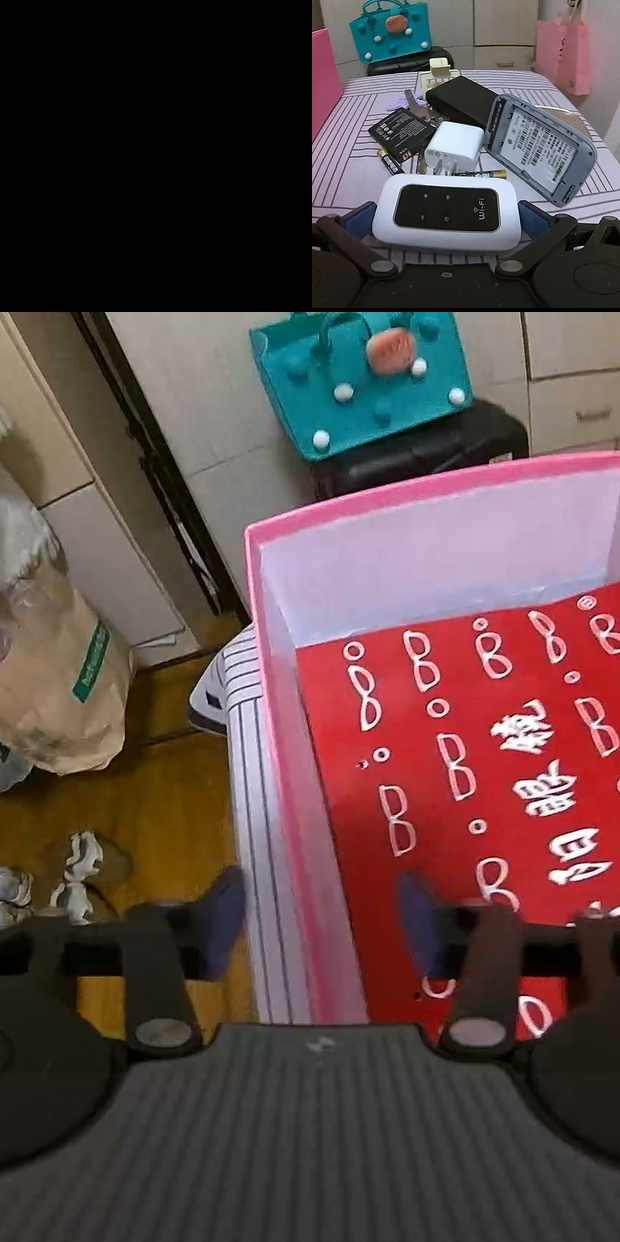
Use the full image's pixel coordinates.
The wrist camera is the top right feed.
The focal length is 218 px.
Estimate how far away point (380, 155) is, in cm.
19.4
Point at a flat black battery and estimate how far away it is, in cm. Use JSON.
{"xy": [403, 133], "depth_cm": 21.0}
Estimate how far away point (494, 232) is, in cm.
12.9
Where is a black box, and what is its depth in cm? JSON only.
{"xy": [464, 101], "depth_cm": 22.4}
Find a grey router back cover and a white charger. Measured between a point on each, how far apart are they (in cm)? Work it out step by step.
Grey router back cover: pixel (540, 150), depth: about 15.7 cm
White charger: pixel (457, 144), depth: about 18.0 cm
Offset across the image: about 6.4 cm
Depth offset = 18.0 - 15.7 = 2.3 cm
Distance = sqrt(offset across the image^2 + depth offset^2) = sqrt(6.4^2 + 2.3^2) = 6.8 cm
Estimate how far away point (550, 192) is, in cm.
15.8
